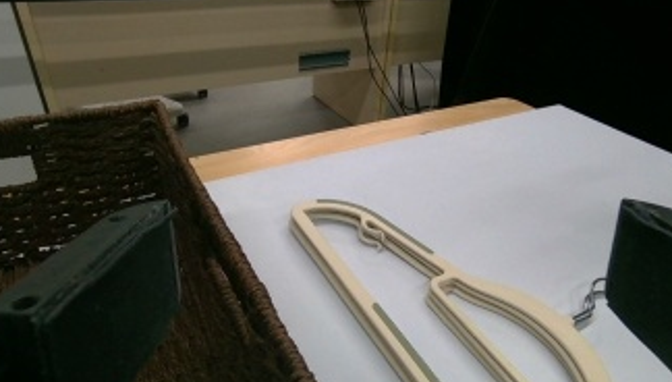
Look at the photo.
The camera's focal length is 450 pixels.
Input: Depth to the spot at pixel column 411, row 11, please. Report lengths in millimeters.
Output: 1722 mm
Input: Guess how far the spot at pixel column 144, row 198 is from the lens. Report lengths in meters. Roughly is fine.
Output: 0.38 m
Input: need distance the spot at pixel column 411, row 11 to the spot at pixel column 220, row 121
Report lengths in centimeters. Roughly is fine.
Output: 94 cm
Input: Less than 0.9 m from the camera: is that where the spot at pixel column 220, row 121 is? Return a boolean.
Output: false
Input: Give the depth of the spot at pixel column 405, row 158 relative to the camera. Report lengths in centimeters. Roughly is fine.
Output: 55 cm
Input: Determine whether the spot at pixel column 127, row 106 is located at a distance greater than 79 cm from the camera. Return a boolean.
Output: false
